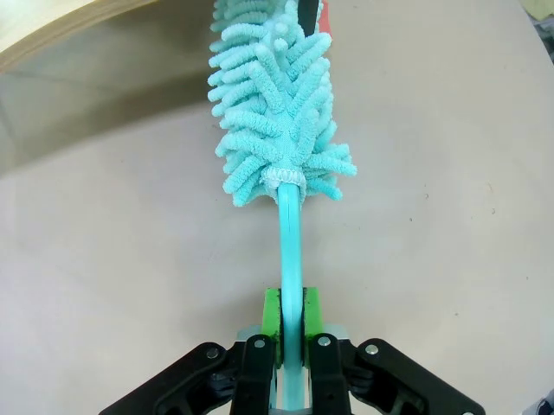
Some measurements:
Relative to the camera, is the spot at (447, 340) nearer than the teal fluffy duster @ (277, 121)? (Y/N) N
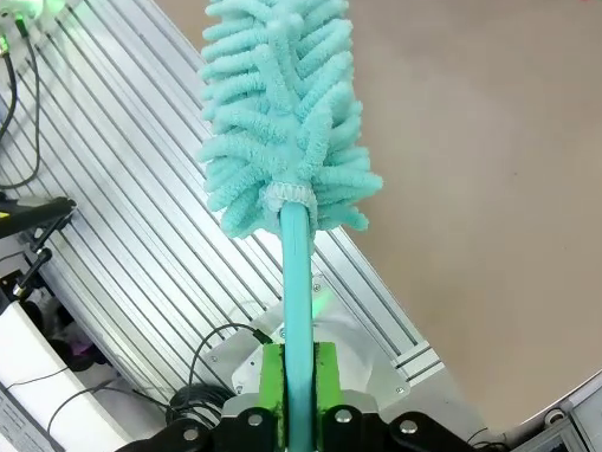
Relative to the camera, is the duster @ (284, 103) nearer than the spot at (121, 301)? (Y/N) Y
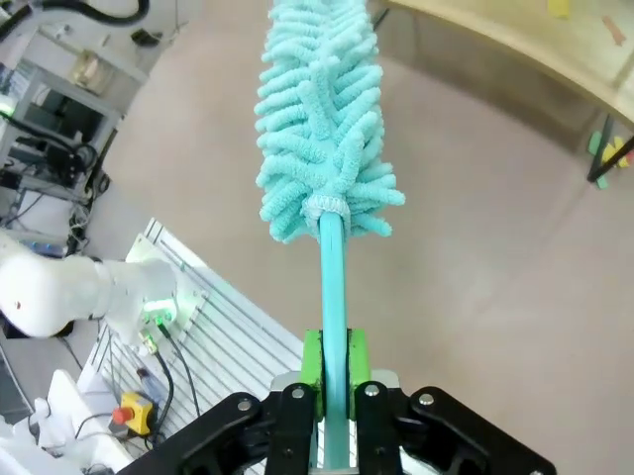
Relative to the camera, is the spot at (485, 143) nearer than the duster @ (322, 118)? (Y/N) N
